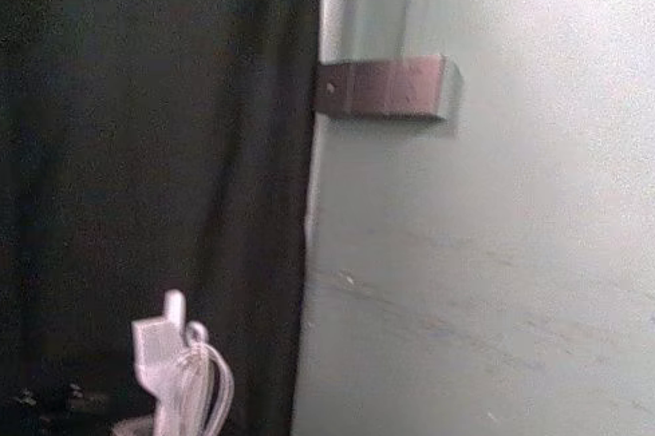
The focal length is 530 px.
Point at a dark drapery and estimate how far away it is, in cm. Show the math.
Position in the image: (158, 86)
Edge pixels: (9, 203), (303, 209)
Span in pixels = sqrt((303 - 9)^2 + (209 - 203)^2) = 294 px
Physical span ≈ 48.5 cm
Distance from the camera = focal length * physical span / span in pixels = 530 * 48.5 / 294 = 87.4 cm
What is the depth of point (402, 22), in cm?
86.1
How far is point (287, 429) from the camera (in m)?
1.123
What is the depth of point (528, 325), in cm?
76.5
